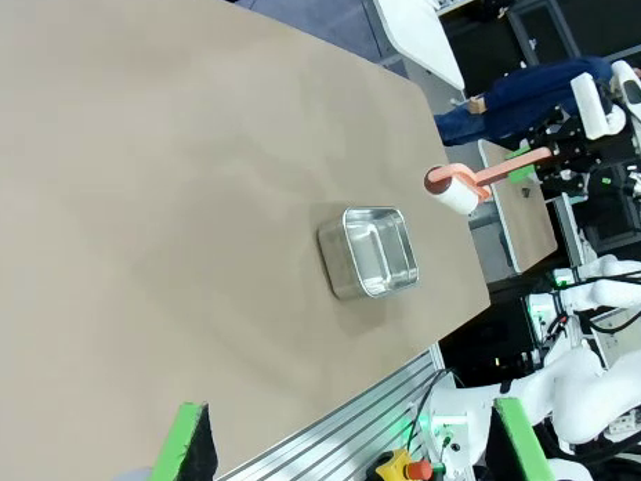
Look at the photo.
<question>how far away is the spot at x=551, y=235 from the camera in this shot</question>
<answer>~271.3cm</answer>
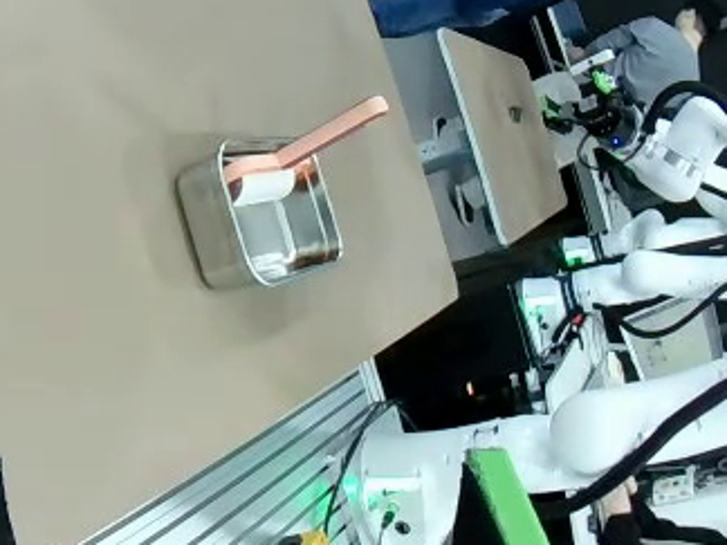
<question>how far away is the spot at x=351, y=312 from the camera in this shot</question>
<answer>~90.9cm</answer>
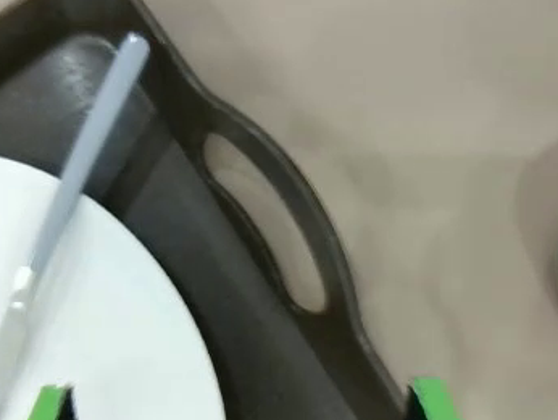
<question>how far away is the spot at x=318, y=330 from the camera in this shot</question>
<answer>~24.2cm</answer>
